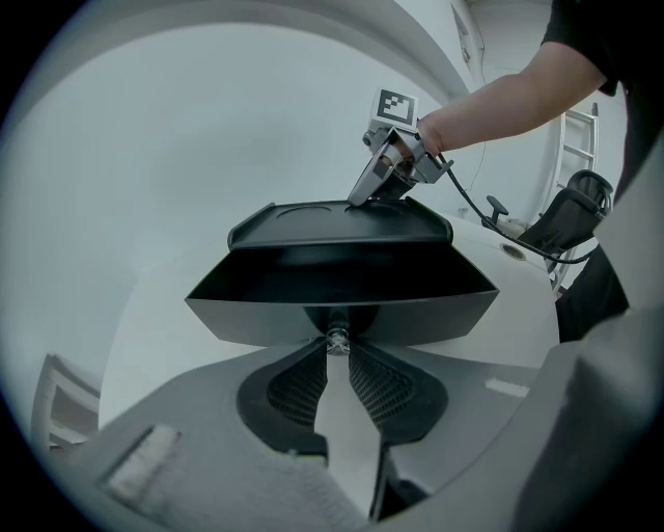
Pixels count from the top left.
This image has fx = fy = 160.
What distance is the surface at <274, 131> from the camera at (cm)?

30.1 centimetres

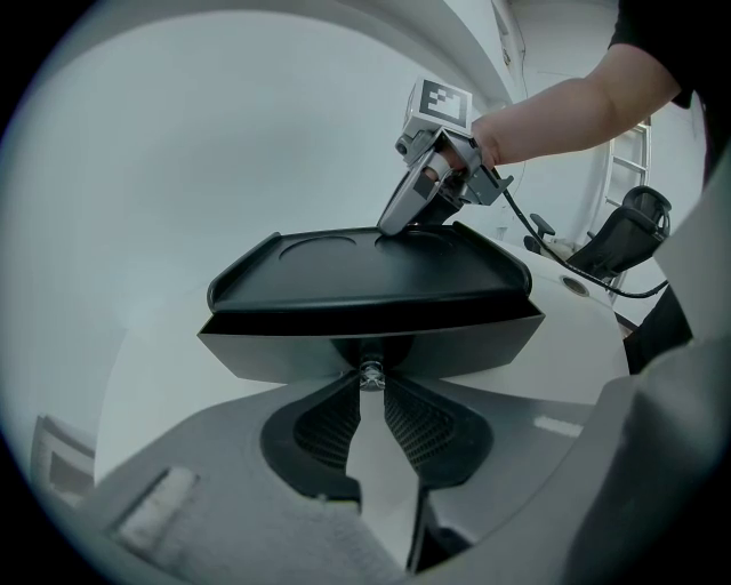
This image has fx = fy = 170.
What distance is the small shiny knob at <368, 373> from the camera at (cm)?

11.0 centimetres

